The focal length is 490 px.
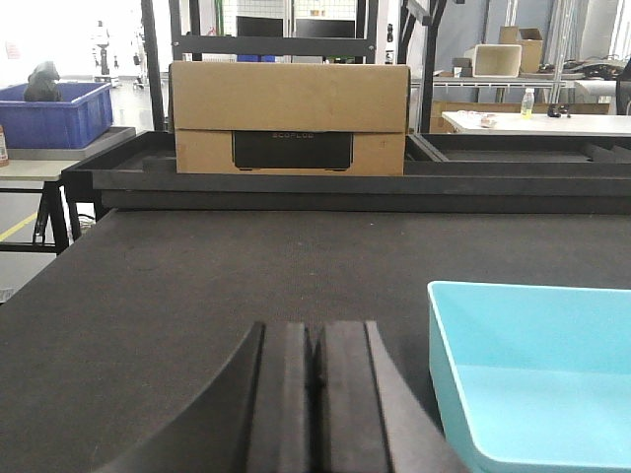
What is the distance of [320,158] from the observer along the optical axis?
1.017 metres

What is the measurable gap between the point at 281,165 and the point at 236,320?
45.7 centimetres

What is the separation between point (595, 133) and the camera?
220.3cm

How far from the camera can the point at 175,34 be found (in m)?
1.590

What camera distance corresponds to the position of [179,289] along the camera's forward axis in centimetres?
70.8

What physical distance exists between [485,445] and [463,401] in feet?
0.411

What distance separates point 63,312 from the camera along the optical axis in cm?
64.8

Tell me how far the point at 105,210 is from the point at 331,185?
59.2 centimetres

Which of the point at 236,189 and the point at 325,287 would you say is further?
the point at 236,189

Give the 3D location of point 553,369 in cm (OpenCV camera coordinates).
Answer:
(27.7, 17.2, 54.6)

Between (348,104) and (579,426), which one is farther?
(348,104)

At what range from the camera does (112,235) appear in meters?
0.896

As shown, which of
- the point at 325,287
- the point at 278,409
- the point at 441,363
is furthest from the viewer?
the point at 325,287

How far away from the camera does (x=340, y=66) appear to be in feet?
3.121

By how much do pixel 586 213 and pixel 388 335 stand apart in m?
0.667

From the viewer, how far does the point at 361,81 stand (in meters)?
0.962

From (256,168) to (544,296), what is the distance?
631 mm

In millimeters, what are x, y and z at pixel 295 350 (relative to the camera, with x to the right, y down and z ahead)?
(-2, 26, 93)

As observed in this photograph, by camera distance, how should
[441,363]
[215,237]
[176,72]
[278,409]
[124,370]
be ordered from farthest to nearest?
[176,72] > [215,237] > [124,370] > [441,363] > [278,409]

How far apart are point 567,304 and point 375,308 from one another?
0.759ft

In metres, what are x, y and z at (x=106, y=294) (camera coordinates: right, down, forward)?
(-0.279, 0.113, 0.694)

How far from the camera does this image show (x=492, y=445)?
44.6cm

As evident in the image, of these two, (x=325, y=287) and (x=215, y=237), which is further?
(x=215, y=237)
